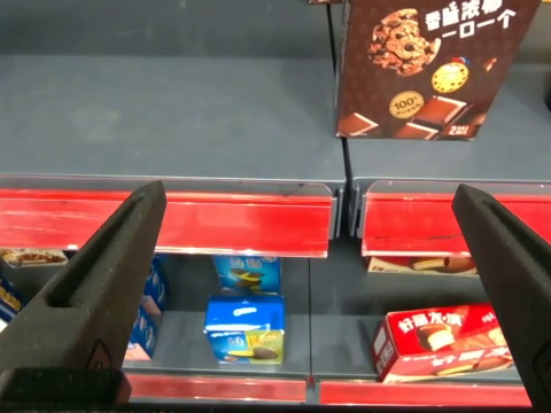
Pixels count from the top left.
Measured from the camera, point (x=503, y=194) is 21.2 centimeters away.
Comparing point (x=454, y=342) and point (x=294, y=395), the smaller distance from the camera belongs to point (x=454, y=342).
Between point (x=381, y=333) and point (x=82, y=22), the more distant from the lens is point (x=381, y=333).
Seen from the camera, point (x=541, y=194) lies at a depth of 20.9 centimeters.
